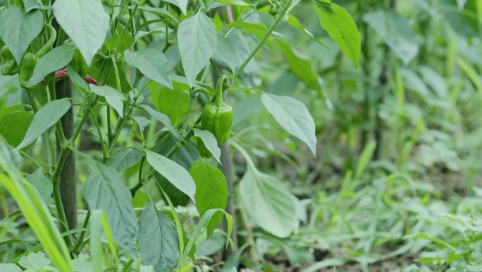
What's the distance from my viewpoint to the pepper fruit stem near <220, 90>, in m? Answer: Roughly 1.215 metres from the viewpoint.
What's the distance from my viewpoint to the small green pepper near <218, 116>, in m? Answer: Roughly 1.213 metres from the viewpoint.
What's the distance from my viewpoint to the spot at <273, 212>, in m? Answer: Roughly 1.728 metres from the viewpoint.
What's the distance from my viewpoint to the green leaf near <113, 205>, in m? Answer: Roughly 1.159 metres from the viewpoint.
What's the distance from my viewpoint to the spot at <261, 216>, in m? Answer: Roughly 1.713 metres from the viewpoint.
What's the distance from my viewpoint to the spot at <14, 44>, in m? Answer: Roughly 1.117 metres from the viewpoint.
